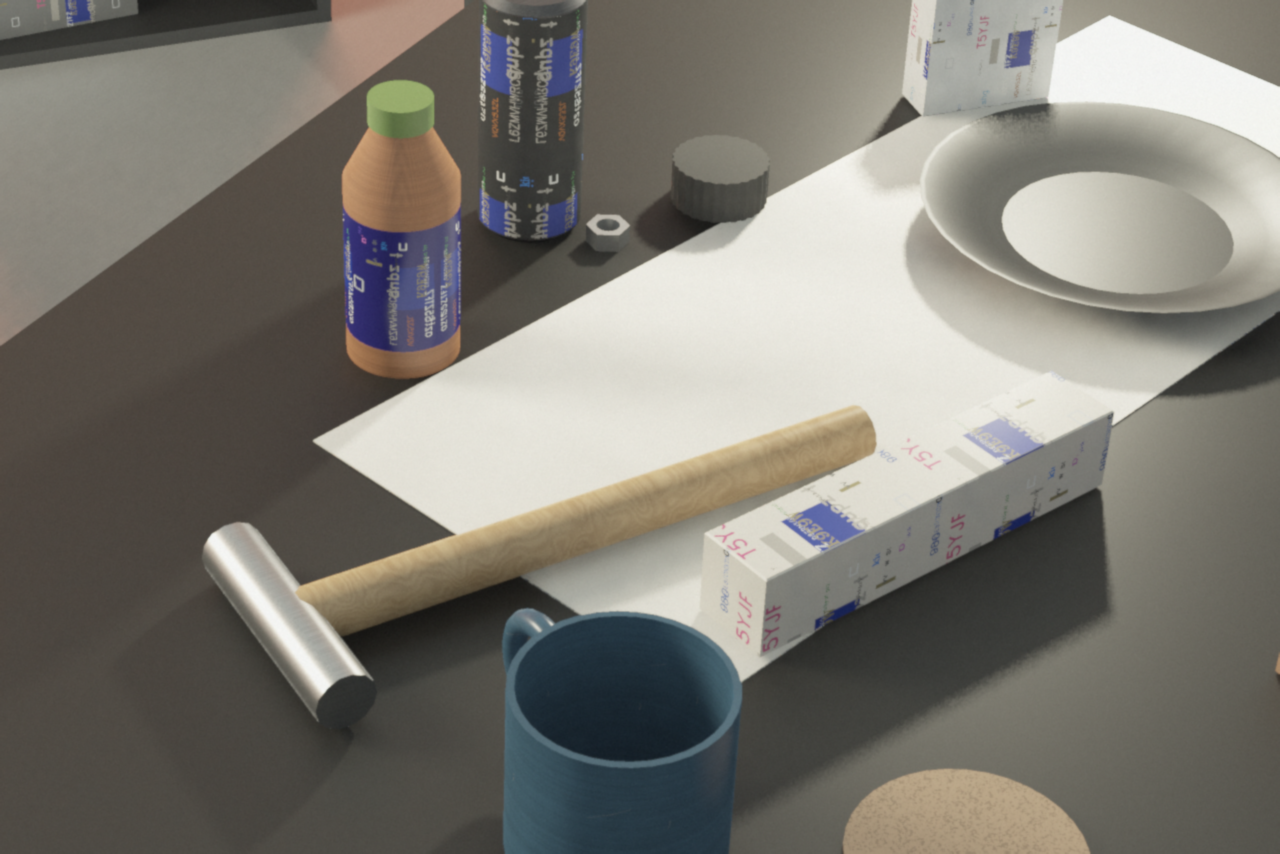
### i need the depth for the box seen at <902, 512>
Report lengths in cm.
114

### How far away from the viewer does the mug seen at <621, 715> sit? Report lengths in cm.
105

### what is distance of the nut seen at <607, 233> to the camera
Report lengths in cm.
137

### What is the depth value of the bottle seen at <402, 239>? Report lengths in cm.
123

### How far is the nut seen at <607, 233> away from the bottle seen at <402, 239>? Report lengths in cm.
17

